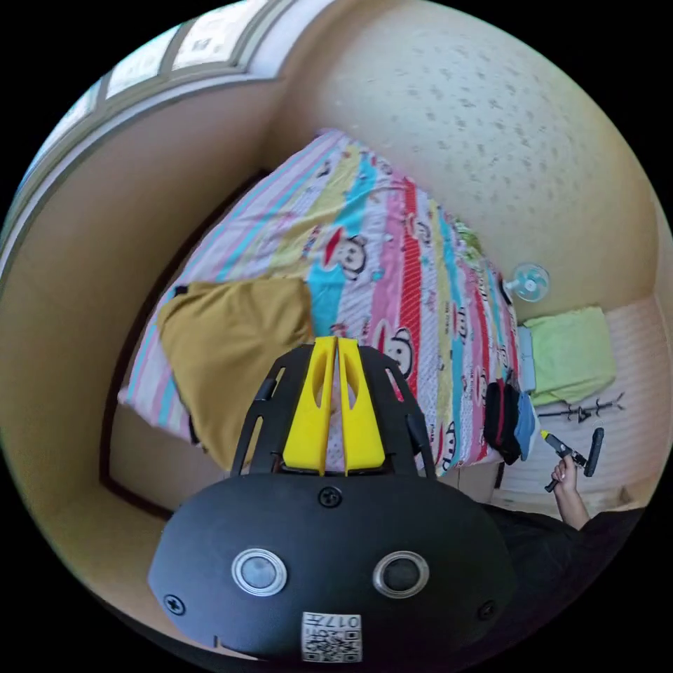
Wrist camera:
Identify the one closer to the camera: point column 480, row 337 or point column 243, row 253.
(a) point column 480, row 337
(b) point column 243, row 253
b

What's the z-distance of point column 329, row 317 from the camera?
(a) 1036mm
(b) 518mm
b

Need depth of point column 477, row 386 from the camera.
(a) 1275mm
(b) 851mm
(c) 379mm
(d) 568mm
b

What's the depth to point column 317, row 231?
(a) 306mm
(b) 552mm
b

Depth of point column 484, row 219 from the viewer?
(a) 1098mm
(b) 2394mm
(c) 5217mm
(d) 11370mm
a

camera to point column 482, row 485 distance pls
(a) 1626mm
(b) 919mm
a

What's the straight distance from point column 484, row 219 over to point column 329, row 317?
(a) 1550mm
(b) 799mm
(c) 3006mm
a

